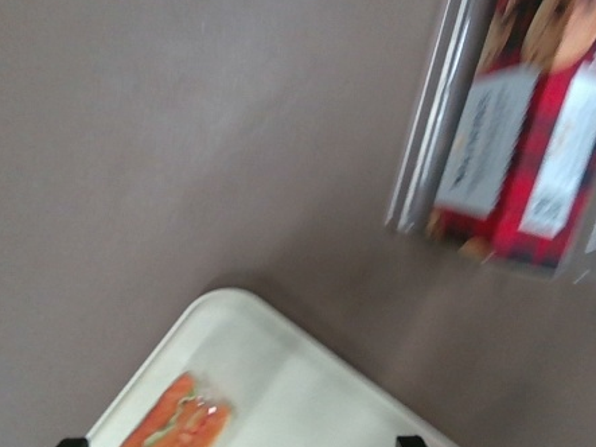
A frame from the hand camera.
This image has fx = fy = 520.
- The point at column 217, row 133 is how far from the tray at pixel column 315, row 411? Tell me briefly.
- ~8.1 inches
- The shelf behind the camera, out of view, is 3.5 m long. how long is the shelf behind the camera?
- 3.5 m
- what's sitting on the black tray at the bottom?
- The tray is actually white or cream, and it holds an orange item with a bit of green.
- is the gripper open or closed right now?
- Open, tips wide apart
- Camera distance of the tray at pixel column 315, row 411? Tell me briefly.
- I'd say 14.4 inches.
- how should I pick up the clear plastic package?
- Grip it gently by its sides so the thin plastic doesn't get crushed.
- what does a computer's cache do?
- It keeps frequently used data close at hand so it can be read faster.
